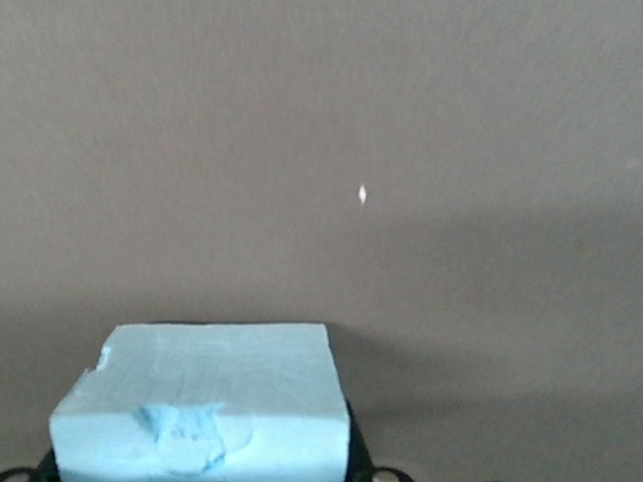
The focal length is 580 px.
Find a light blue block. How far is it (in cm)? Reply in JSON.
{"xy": [200, 441], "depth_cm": 11.6}
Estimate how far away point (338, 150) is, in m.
0.166
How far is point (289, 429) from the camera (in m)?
0.116
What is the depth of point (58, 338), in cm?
18.2
